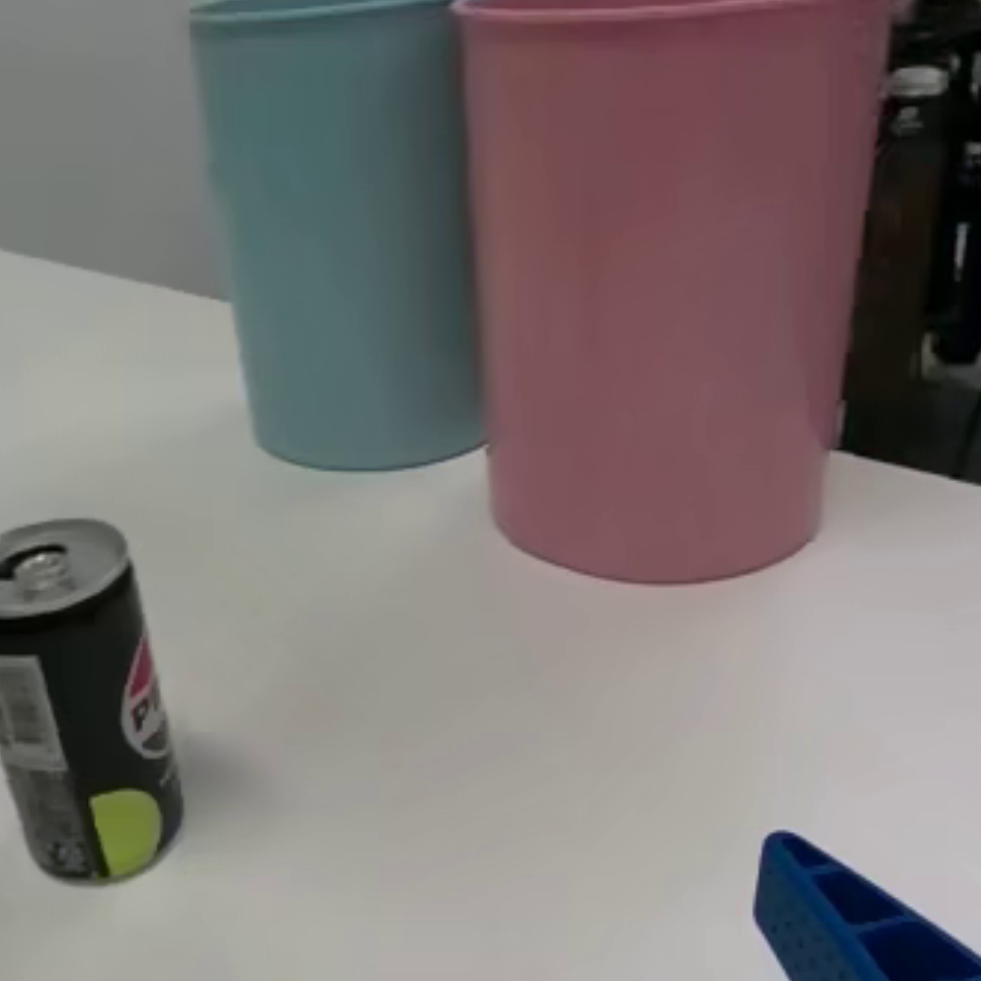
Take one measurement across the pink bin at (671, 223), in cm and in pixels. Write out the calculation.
Actual span ≈ 14.2 cm
Edge pixels: (480, 288), (855, 261)
Span in pixels = sqrt((855 - 480)^2 + (288 - 261)^2) = 376 px
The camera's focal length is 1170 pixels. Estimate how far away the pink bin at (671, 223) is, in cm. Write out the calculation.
Depth = focal length * actual span / span in pixels = 1170 * 14.2 / 376 = 44.2 cm
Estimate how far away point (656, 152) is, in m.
0.394
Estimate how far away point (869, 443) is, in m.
0.851
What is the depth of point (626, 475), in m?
0.462
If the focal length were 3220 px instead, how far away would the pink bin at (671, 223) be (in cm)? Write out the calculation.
Depth = focal length * actual span / span in pixels = 3220 * 14.2 / 376 = 121.6 cm
